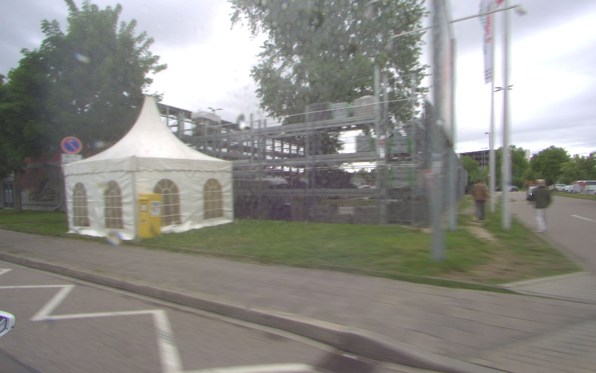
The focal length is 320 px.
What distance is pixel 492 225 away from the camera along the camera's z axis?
11.5m

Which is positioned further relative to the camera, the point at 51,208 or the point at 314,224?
the point at 51,208

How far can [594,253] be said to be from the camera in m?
7.52

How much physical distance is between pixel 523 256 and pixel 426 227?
340cm

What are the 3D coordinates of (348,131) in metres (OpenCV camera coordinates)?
(1.78, -1.86, 11.30)

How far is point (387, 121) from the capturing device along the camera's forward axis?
41.2 feet

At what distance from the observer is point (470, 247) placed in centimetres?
712

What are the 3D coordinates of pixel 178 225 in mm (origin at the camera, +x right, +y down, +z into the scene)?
(-3842, 1220, 10193)

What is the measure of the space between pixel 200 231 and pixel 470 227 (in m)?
9.11

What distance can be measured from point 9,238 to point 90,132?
5128mm

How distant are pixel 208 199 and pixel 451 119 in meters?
9.43

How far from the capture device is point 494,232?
970cm

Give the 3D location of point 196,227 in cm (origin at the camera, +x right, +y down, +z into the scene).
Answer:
(-349, 138, 1090)

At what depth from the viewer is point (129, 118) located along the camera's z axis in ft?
48.4

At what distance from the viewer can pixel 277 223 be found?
11126mm

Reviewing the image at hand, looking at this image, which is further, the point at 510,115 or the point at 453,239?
the point at 510,115

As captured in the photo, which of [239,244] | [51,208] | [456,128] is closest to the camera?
[239,244]

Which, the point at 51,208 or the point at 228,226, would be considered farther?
the point at 51,208

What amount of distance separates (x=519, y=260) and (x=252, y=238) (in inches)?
243

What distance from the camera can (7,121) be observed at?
14527 mm

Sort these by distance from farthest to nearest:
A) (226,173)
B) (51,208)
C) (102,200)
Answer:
(51,208) > (226,173) > (102,200)

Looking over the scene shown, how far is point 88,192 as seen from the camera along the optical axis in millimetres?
10254

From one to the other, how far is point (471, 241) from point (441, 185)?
11.4 feet
